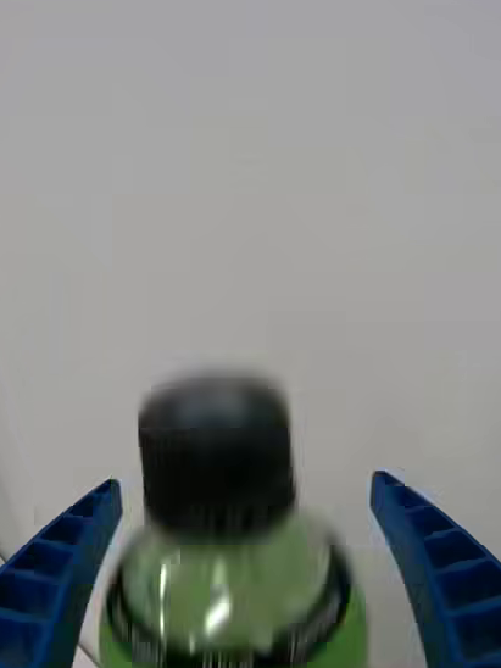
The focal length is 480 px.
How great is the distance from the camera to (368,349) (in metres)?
0.211

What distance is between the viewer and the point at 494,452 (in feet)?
0.616

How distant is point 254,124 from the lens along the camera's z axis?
217 mm

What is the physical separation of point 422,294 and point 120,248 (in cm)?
18.3

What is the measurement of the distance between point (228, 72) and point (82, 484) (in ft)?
1.113

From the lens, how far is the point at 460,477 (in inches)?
7.84

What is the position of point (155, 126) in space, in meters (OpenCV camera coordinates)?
(-0.050, -0.109, 0.255)

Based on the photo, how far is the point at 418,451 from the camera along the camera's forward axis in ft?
0.682

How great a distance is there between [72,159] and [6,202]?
0.321 feet

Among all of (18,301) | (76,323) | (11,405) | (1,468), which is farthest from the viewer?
(1,468)

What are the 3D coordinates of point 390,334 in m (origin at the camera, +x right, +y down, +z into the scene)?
(0.059, 0.000, 0.202)

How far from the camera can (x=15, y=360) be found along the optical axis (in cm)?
42.6

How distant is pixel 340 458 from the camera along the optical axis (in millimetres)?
232

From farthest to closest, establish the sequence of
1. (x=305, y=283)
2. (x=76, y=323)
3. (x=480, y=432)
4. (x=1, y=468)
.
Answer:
(x=1, y=468), (x=76, y=323), (x=305, y=283), (x=480, y=432)

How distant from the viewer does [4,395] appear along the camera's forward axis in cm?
45.8

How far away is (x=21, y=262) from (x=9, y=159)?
0.251ft

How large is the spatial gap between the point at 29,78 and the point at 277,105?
0.201m

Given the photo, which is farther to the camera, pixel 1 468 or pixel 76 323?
pixel 1 468

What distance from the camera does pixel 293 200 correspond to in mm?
214

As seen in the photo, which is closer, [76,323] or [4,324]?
[76,323]

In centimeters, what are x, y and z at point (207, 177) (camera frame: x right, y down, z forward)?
(-2.1, -7.7, 24.0)

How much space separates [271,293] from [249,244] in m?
0.026

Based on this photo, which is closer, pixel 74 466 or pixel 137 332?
pixel 137 332
